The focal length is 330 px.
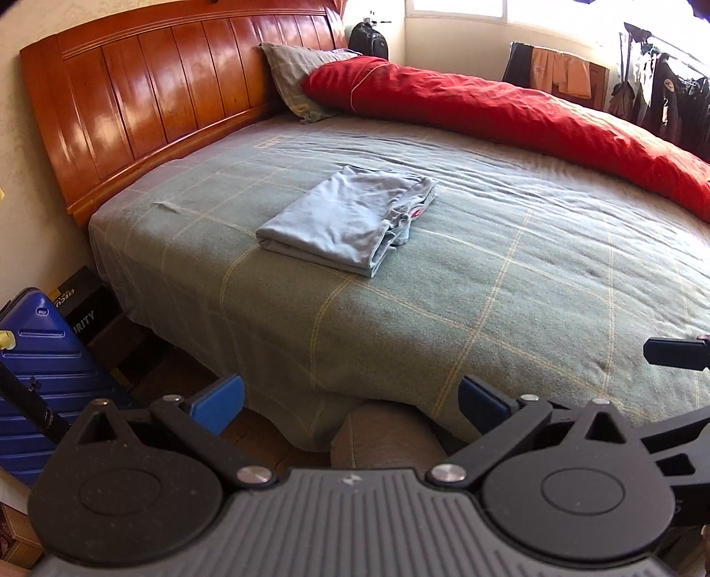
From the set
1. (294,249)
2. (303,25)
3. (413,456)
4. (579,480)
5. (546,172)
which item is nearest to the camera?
(579,480)

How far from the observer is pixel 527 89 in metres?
0.913

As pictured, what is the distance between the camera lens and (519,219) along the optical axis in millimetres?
491

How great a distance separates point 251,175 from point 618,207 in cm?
83.0

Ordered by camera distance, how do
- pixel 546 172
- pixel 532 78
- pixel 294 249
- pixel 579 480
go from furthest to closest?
pixel 532 78
pixel 546 172
pixel 294 249
pixel 579 480

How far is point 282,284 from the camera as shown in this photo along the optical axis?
402 mm

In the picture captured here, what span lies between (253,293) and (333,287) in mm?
108

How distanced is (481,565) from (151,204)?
76.5 centimetres

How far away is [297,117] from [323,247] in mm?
973

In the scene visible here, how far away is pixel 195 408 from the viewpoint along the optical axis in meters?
0.094

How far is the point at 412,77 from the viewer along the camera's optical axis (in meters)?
0.938

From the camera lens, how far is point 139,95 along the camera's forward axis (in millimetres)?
674

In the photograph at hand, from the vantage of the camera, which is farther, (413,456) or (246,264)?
(246,264)

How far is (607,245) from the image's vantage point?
0.434m

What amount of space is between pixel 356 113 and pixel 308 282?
96.9 cm

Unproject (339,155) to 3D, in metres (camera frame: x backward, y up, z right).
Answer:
(-0.721, 0.333, -0.031)

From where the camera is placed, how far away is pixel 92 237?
2.102 ft

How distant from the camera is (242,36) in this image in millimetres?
893

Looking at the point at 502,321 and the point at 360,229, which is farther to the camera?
the point at 360,229

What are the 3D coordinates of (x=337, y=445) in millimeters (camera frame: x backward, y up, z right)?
(-343, -165, -17)

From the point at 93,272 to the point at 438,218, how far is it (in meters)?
0.985

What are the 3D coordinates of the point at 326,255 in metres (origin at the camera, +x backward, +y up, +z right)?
(-0.398, 0.051, -0.032)

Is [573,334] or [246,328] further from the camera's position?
[246,328]
